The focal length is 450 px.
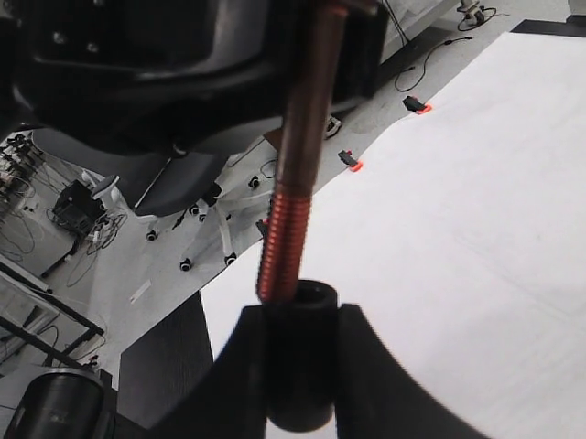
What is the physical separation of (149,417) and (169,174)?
6.226 feet

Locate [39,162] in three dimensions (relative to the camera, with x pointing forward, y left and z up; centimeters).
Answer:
(420.7, 239.4, 36.3)

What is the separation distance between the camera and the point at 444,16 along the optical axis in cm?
268.3

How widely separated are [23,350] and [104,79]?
12.985 ft

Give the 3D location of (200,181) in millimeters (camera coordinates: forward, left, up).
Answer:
(2061, 443, 91)

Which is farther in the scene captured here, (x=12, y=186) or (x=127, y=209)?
(x=12, y=186)

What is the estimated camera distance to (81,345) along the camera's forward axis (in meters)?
2.803

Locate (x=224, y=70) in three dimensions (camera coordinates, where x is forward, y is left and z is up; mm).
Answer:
(88, 14, 26)

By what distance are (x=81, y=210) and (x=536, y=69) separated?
4199 mm

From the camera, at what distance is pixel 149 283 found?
277.9cm

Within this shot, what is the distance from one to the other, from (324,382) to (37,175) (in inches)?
185.38

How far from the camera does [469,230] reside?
1.499ft

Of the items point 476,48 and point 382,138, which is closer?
point 382,138

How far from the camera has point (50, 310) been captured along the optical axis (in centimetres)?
350.1

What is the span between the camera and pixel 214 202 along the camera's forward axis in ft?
8.327

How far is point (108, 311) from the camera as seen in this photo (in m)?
2.879

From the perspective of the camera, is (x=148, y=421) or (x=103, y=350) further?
(x=103, y=350)

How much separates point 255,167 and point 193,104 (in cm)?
284.7

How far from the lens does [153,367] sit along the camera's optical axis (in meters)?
0.634

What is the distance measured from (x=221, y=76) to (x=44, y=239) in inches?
180.29

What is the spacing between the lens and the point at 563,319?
34.3 centimetres

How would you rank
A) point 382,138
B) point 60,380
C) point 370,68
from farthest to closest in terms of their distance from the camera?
1. point 382,138
2. point 60,380
3. point 370,68

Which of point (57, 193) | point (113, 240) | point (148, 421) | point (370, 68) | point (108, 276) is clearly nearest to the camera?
point (370, 68)
